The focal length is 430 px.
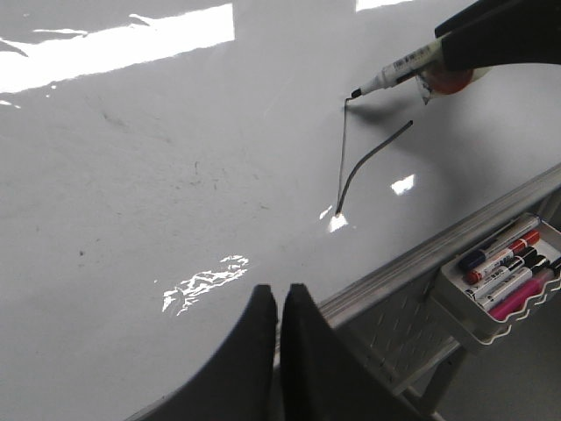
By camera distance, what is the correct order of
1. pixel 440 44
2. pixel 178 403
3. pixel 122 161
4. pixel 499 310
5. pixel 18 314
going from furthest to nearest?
pixel 499 310 > pixel 440 44 > pixel 122 161 > pixel 18 314 > pixel 178 403

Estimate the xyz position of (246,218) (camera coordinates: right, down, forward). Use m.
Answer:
(-0.020, 0.015, 0.250)

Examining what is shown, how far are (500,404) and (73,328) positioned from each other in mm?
1219

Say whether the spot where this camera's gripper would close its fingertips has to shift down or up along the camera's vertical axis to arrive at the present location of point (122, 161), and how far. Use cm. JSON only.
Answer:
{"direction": "up", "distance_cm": 4.9}

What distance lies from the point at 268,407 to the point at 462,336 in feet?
1.623

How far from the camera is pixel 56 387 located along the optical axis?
19.6 centimetres

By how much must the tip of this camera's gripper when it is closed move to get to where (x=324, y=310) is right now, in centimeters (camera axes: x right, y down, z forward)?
(2.7, 3.8, 14.5)

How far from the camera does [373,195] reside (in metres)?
0.298

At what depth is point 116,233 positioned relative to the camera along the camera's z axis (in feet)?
0.711

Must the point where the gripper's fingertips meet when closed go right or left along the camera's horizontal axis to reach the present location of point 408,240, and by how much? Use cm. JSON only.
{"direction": "right", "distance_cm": 9.0}

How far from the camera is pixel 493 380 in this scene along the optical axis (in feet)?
3.806

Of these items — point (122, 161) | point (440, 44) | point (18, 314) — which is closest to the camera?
point (18, 314)

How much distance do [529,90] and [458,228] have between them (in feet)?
0.545

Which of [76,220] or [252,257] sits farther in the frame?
[252,257]

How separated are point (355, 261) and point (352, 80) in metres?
0.125

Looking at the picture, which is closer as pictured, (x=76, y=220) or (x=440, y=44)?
(x=76, y=220)

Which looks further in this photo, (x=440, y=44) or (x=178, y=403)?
(x=440, y=44)

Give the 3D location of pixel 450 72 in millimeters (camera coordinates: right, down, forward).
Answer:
(107, -76, 274)

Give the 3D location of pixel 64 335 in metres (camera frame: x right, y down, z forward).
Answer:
(-0.099, 0.065, 0.200)

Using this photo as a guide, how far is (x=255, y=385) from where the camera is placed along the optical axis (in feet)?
0.225

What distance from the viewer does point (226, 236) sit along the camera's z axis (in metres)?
0.243

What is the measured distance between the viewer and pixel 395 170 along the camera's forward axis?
12.29 inches

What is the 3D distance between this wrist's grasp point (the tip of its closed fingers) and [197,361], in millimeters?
127

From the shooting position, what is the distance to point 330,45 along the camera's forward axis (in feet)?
0.977

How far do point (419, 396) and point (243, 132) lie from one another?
3.185ft

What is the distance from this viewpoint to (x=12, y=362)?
0.190m

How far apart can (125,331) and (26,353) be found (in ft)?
0.137
